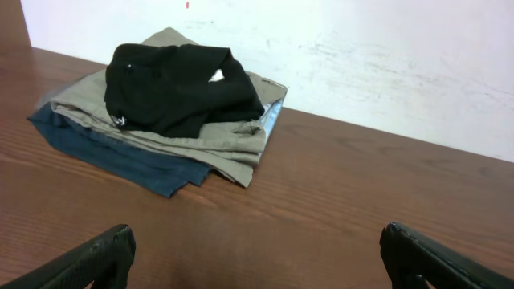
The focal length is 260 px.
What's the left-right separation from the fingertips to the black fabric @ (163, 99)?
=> left by 12.2 centimetres
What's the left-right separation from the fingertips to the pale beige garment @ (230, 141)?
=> left by 3.6 centimetres
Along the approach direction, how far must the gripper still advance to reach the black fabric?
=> 25.5 centimetres
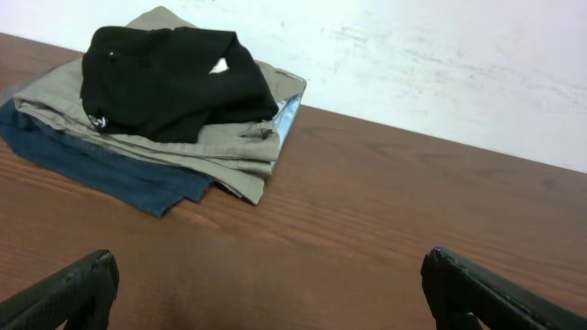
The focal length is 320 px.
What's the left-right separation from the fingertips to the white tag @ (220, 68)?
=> left by 6.6 centimetres
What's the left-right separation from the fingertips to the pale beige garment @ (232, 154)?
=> left by 4.0 centimetres
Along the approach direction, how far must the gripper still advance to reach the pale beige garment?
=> 22.9 centimetres
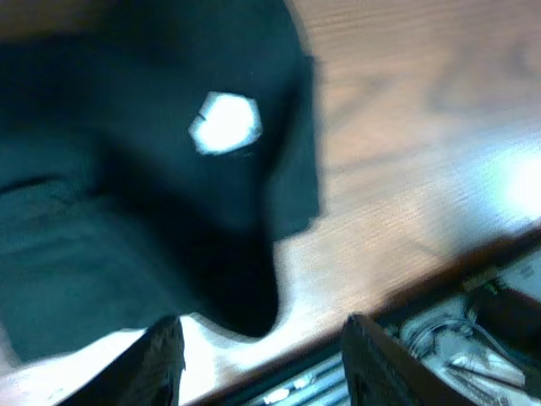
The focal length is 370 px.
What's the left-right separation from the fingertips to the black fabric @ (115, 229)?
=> left by 9.4 centimetres
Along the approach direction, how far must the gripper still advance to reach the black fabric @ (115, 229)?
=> 13.0 centimetres
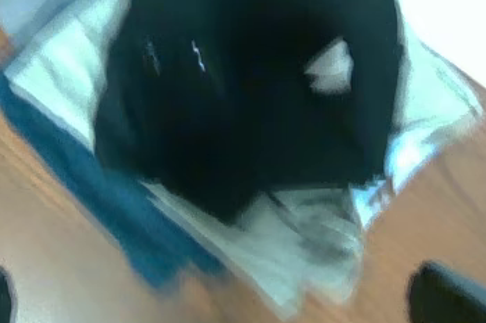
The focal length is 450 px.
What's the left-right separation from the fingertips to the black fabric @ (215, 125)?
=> right by 0.3 centimetres
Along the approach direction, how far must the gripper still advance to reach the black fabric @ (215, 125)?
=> 19.7 centimetres
